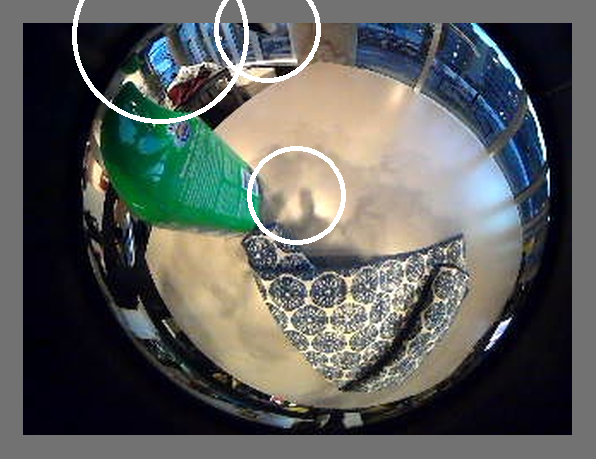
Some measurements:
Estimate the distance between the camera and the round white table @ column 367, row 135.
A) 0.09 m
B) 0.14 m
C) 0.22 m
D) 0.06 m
C

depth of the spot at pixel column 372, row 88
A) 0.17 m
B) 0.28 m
B

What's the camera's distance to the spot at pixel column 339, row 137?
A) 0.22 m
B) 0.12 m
A

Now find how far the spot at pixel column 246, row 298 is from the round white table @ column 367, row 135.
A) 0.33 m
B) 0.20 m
A

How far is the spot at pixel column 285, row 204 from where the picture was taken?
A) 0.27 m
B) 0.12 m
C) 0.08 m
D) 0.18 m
D

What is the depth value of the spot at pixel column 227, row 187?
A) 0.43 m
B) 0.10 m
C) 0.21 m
B

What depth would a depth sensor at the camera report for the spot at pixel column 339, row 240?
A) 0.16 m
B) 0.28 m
A

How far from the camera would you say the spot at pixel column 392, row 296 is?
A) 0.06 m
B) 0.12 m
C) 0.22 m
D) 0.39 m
B

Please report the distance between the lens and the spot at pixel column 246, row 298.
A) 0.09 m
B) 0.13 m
B

